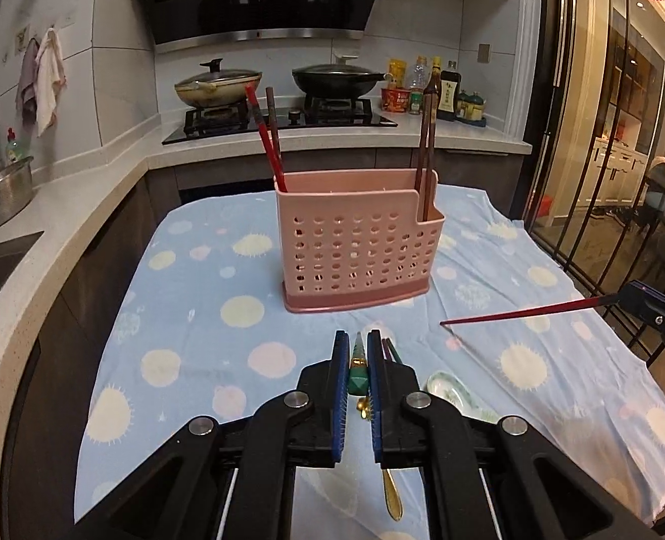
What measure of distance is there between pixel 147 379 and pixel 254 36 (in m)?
1.29

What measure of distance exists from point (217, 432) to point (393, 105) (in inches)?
53.88

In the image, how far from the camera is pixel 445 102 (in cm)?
110.2

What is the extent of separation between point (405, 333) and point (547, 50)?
1.22 metres

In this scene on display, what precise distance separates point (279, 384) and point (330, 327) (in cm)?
9.0

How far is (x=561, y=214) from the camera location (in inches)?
81.28

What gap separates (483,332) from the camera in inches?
13.10

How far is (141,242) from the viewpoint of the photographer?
0.71 meters

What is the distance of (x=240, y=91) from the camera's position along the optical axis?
2.879ft

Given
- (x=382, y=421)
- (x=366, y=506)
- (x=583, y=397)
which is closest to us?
(x=382, y=421)

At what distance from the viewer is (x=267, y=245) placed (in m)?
0.47

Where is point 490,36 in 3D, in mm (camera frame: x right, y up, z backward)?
(680, 1041, -955)

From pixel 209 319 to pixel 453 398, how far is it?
278mm

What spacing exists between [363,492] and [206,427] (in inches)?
7.67

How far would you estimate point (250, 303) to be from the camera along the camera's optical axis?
1.206ft

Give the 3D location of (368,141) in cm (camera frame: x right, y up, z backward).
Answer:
(9.9, 37.1, -84.3)

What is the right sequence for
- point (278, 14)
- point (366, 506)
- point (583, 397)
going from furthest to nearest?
point (278, 14) > point (583, 397) > point (366, 506)

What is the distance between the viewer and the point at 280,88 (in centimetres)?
118.7

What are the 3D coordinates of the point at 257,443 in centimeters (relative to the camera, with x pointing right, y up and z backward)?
(-1.8, -4.1, -6.4)

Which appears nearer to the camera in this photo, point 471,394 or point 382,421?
point 382,421

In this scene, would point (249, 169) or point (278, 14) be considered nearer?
point (249, 169)

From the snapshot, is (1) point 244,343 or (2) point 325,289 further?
(2) point 325,289

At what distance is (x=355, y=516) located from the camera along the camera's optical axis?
0.598 ft
